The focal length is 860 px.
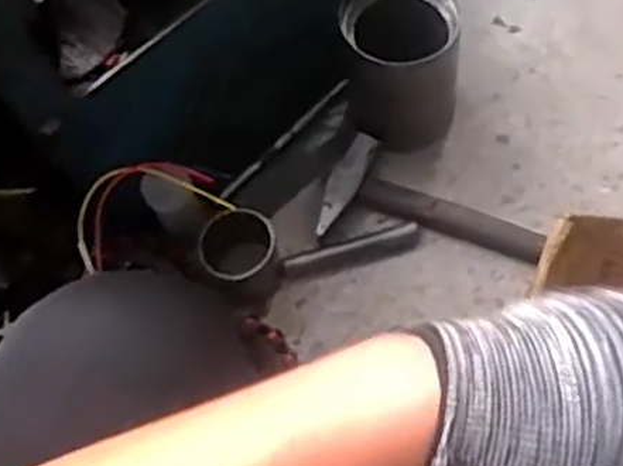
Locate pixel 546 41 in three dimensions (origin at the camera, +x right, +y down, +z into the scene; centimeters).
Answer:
(28.0, -22.8, 97.9)

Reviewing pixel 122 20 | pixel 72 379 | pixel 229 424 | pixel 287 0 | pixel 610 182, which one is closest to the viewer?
pixel 229 424

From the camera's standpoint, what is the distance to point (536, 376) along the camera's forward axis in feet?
0.969

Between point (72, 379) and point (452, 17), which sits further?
point (452, 17)

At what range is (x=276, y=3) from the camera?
0.783 metres

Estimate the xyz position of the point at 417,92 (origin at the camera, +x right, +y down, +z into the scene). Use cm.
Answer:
(11.4, -15.1, 90.1)

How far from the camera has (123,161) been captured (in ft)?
2.572

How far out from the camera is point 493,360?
299 millimetres

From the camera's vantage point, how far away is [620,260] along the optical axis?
77.5cm

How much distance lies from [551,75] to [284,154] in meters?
0.322

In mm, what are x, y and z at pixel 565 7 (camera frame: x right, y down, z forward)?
(312, -276, 1000)

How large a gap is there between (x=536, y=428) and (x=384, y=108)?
0.665 metres

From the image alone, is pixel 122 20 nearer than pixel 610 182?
Yes

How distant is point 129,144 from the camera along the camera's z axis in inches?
30.68

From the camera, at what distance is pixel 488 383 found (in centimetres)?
29.3

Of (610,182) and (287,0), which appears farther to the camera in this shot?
(610,182)

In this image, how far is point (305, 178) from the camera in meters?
0.968

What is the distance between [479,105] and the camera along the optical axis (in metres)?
0.950

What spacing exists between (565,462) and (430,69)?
0.646m

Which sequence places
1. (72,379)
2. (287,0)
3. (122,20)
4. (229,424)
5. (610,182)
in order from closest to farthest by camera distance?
(229,424) < (72,379) < (122,20) < (287,0) < (610,182)

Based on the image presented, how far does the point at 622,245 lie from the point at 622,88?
270 millimetres

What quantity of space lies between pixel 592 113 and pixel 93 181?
538mm

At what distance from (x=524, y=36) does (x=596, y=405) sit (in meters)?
0.765
